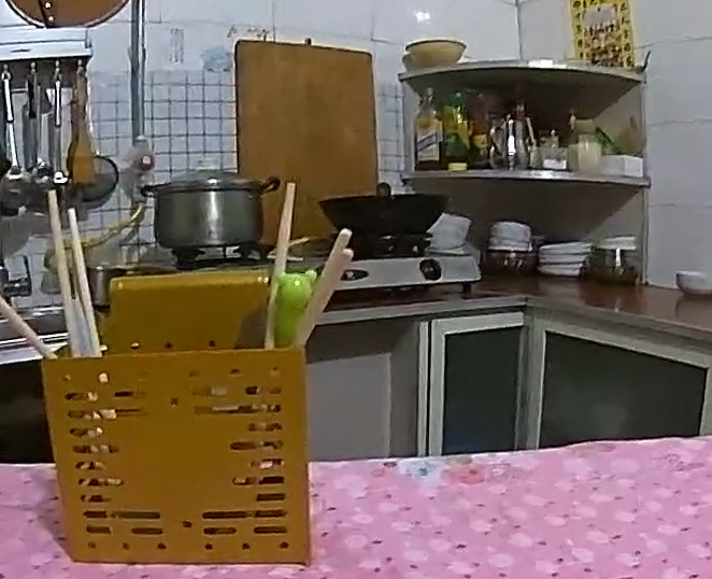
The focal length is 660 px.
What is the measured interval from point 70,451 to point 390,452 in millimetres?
1176

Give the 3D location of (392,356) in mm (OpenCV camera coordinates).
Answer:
(78, 145, 1435)

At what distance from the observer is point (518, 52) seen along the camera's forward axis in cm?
221.8

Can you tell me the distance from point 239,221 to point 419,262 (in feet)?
1.33

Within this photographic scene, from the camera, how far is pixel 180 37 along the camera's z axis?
1.63 m

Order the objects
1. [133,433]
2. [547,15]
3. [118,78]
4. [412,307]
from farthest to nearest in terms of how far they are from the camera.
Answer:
1. [547,15]
2. [118,78]
3. [412,307]
4. [133,433]

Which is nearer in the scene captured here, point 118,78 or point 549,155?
point 118,78

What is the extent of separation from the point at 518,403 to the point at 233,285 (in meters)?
1.26

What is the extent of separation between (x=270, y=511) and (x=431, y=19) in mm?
1964

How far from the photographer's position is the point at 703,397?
3.664ft

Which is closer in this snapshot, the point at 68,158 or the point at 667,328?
the point at 667,328

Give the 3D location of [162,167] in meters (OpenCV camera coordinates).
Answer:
(-0.489, -0.324, 1.640)

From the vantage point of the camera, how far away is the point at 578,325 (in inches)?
54.83

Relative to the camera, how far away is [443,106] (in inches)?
76.02

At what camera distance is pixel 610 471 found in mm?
514

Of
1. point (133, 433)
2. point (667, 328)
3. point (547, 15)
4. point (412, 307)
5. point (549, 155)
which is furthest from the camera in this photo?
point (547, 15)

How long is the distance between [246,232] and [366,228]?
0.990 feet

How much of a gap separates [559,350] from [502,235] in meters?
0.63

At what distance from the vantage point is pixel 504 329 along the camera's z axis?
1.51 metres

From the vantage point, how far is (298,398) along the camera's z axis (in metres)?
0.36

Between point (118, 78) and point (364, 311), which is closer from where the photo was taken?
point (364, 311)

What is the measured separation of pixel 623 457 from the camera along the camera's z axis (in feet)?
1.77

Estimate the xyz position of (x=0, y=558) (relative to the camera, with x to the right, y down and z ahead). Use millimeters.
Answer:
(-238, 173, 370)
